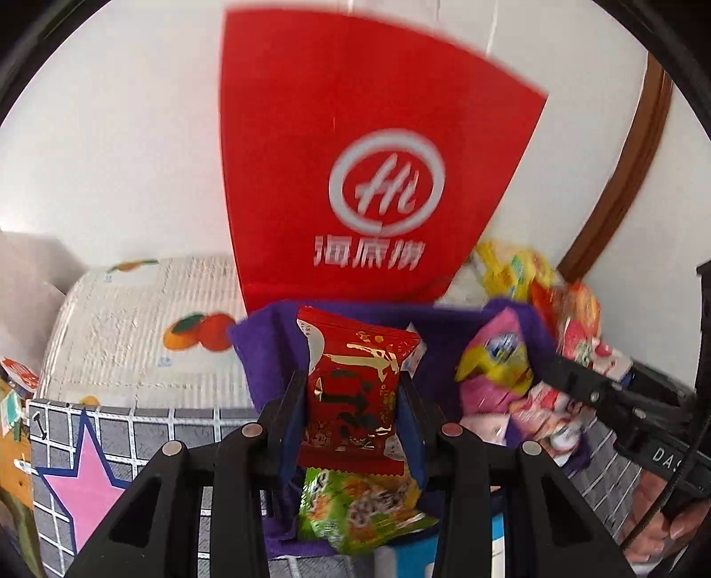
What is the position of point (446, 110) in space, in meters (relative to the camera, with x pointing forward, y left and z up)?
(0.131, -0.061, 0.125)

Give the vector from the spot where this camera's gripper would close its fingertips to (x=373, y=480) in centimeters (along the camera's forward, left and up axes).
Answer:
(2.2, -1.5, -7.7)

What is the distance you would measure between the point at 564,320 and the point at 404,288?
0.798 ft

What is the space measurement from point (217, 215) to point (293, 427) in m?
0.287

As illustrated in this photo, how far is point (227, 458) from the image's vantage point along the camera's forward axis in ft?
0.200

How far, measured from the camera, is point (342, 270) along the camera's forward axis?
0.239m

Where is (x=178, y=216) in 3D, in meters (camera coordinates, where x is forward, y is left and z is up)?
(0.268, 0.207, 0.111)

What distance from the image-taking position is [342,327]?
0.376 ft

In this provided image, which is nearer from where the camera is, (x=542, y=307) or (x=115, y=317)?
(x=115, y=317)

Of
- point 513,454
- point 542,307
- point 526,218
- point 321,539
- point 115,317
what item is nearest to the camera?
point 513,454

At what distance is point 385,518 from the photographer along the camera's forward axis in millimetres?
125

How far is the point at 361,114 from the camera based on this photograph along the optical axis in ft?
0.427

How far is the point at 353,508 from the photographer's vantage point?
12.1 cm

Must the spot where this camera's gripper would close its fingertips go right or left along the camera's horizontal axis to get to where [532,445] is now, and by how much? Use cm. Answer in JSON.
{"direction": "right", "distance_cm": 5.5}

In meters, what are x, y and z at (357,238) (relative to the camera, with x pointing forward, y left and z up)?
(0.212, -0.006, 0.056)

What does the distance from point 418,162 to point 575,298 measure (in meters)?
0.330

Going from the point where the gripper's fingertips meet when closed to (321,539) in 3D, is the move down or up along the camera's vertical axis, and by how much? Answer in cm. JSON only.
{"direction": "down", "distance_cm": 11.6}

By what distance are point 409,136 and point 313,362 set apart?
145 millimetres

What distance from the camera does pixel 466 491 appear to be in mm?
51

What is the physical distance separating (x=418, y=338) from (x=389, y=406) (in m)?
0.034

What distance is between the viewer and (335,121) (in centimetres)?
13.2

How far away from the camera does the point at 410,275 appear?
10.15 inches

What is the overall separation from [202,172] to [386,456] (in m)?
0.306

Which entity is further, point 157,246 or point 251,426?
point 157,246

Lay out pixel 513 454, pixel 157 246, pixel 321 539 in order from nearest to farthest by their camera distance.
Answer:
pixel 513 454, pixel 321 539, pixel 157 246

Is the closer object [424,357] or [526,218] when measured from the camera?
[424,357]

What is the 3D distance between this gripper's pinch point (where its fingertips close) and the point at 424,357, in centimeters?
15.1
